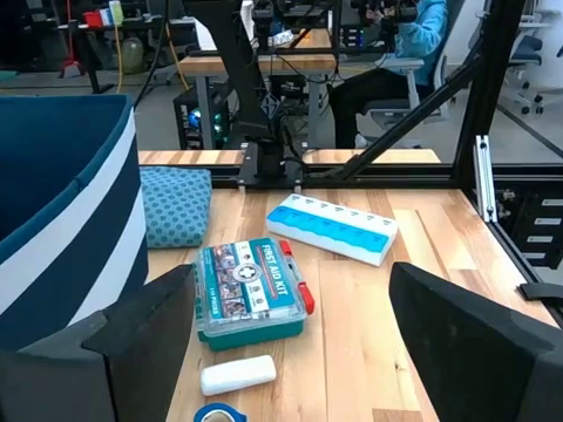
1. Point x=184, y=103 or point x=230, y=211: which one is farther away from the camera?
point x=184, y=103
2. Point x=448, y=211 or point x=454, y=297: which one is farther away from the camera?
point x=448, y=211
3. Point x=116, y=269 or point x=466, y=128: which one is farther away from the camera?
point x=466, y=128
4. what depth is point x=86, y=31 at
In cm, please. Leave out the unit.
386.7
